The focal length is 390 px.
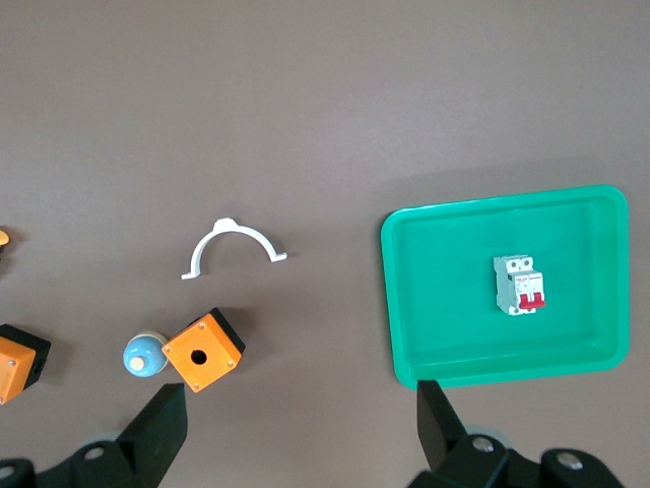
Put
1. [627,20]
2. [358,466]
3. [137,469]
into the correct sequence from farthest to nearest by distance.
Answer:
[358,466], [627,20], [137,469]

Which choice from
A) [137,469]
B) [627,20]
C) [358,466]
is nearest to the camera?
[137,469]

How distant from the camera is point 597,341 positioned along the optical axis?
1.865 feet

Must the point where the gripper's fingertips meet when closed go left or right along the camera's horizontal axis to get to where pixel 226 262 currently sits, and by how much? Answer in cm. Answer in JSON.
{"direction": "left", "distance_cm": 13.4}

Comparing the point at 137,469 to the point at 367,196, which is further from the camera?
the point at 367,196

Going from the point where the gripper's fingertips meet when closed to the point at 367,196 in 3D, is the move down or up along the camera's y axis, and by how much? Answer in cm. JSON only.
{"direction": "up", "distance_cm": 12.8}

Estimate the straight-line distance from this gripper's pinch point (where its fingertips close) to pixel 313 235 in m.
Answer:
0.403

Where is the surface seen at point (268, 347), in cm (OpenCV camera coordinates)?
(-8.8, 15.2, 58.7)

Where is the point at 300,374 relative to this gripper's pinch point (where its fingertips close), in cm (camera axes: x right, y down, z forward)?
(-3.0, 13.5, 42.9)

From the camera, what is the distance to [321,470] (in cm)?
61.7

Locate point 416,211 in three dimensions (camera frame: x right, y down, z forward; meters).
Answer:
(0.120, -0.045, 0.529)

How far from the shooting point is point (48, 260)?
1.876ft

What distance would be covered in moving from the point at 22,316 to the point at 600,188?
0.845m

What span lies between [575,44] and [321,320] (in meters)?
0.509

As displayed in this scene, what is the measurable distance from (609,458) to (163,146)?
81.5cm

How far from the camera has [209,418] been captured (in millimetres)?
606

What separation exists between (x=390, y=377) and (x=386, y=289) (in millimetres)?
138

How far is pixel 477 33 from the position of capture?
1.688 feet

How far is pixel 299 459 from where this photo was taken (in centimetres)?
61.5

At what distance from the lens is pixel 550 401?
1.940ft

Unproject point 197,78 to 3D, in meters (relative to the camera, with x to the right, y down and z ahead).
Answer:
(-0.176, -0.226, 0.529)

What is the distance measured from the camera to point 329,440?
0.609 m

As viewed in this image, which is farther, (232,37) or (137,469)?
(232,37)

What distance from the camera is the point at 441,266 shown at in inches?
22.22

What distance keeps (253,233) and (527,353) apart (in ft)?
1.429

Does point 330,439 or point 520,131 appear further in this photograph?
point 330,439

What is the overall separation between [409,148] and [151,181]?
1.192 ft
